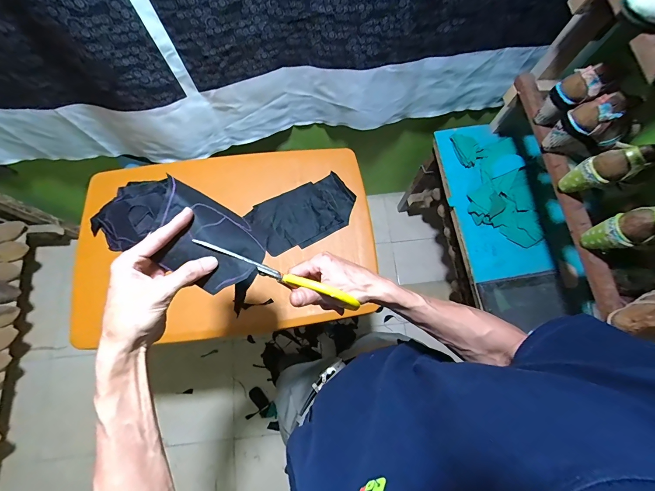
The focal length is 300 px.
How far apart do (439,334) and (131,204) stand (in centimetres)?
77.1

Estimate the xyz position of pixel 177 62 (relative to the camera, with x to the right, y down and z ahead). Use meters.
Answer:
(-0.325, -0.396, 0.659)

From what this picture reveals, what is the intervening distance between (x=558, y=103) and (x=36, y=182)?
161.4cm

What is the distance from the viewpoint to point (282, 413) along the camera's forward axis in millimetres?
668

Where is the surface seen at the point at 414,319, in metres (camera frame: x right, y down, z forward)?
(0.120, 0.102, 0.419)

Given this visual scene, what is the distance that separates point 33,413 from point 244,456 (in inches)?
39.15

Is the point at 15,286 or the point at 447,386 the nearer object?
the point at 447,386

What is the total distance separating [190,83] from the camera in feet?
2.362

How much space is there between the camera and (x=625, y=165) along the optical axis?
1.916 ft

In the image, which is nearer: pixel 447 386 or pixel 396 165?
pixel 447 386

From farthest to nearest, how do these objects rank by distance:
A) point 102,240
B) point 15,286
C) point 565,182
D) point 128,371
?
point 15,286, point 102,240, point 565,182, point 128,371

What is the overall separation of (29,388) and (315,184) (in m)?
1.652

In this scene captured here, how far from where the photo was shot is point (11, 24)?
54.9cm

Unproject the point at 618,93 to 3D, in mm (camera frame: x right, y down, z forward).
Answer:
(552, -290, 578)

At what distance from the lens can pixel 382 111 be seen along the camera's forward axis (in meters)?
0.910

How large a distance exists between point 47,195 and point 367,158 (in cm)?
132.6

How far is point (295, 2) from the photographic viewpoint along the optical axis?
0.612m

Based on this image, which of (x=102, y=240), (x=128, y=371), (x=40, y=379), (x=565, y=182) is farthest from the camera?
(x=40, y=379)

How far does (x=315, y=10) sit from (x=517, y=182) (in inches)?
28.88

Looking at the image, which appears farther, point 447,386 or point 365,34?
point 365,34

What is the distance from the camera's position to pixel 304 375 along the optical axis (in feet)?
2.515

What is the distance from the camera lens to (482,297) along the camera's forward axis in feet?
2.963

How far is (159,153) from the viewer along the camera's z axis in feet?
2.935
